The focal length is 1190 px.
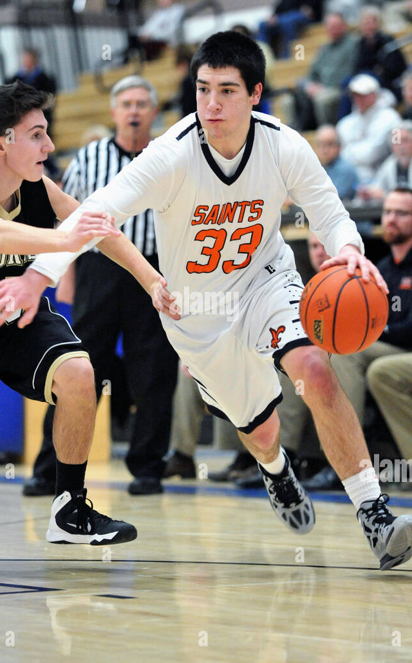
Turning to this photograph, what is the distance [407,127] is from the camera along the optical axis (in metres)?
9.17

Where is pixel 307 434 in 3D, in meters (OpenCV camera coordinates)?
(0.62, 0.63, 7.24)

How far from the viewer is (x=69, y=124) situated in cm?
1719

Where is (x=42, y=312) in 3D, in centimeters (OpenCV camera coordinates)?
(-63, -7, 457)

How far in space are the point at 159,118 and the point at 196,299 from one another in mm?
11292

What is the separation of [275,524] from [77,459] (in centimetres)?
162

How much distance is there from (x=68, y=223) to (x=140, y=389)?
2.92 metres

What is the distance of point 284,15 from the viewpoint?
575 inches

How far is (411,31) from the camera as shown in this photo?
12.8 metres

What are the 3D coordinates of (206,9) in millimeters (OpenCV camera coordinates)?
(5, -4577, 16918)

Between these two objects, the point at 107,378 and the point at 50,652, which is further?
the point at 107,378

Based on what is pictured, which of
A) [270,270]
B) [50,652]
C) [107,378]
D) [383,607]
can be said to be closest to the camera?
[50,652]

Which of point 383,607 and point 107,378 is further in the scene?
point 107,378

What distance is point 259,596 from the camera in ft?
12.3

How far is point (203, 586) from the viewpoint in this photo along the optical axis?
12.9 feet

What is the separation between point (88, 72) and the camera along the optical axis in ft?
59.2

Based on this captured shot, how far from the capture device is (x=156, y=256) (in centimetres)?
654

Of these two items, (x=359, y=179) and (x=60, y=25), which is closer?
(x=359, y=179)

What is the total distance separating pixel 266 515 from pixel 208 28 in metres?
11.6

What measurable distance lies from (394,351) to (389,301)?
1.01 ft

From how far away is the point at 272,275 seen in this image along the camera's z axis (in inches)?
179

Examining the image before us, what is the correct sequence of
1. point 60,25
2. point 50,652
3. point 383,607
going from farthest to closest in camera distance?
point 60,25
point 383,607
point 50,652

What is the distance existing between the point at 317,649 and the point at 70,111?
15.0 metres
